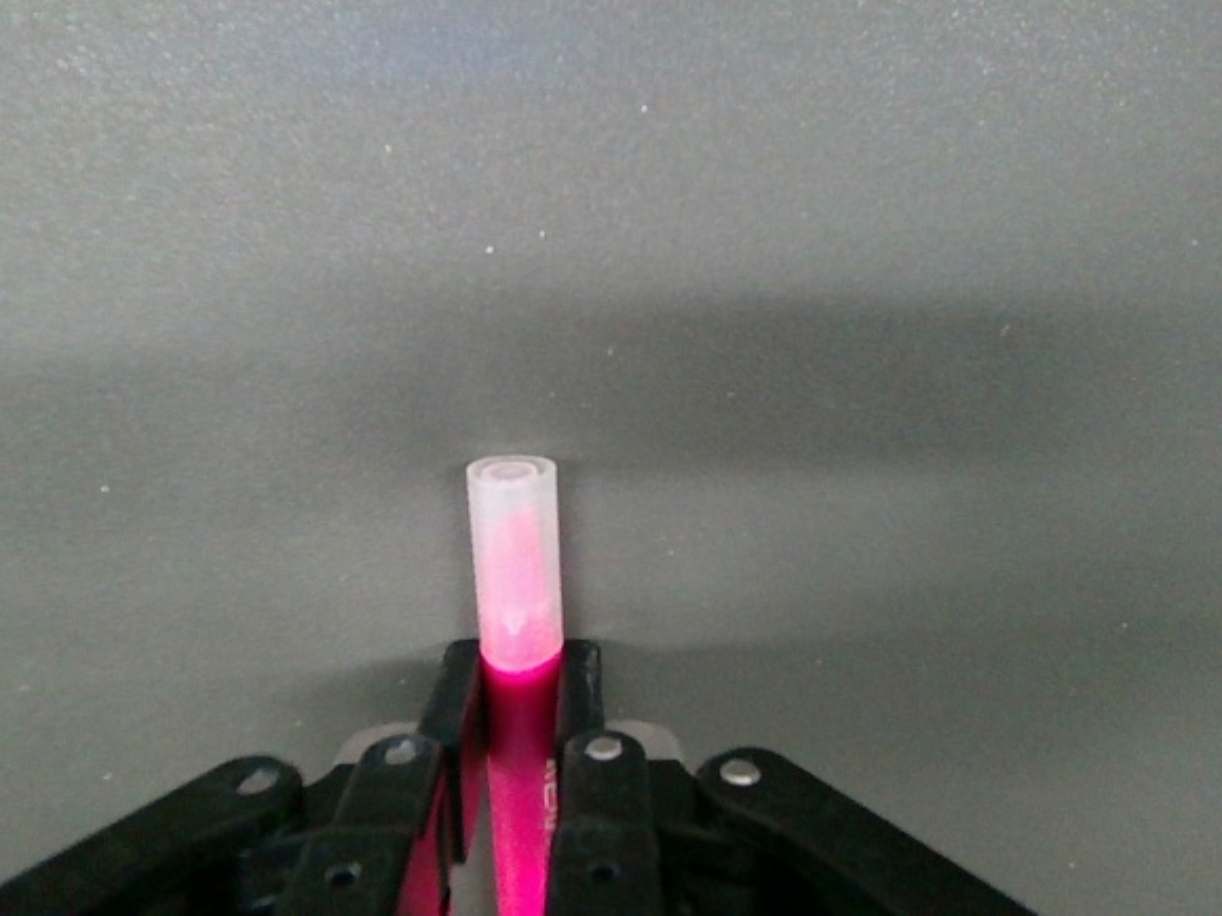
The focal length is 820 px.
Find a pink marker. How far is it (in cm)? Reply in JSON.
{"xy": [511, 488], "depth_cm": 13.4}
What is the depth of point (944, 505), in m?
0.148
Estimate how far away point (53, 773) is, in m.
0.154
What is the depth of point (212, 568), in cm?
14.5
